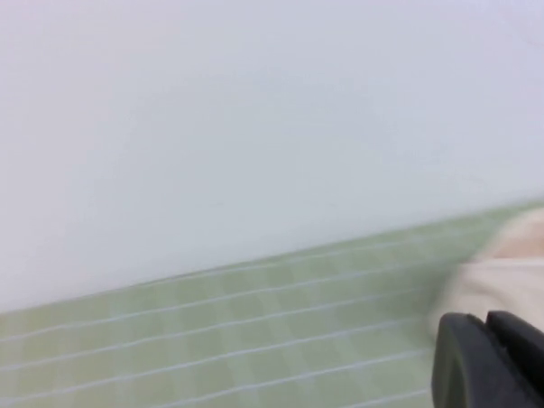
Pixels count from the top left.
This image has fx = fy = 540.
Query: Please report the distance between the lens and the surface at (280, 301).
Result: About 21.7in.
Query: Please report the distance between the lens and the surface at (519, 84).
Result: About 23.3in.
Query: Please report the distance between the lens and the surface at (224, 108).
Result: About 19.8in.
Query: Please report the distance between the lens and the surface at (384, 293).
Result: About 21.8in.
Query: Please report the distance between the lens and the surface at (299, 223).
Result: About 24.0in.
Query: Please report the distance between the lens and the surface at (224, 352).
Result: About 19.3in.
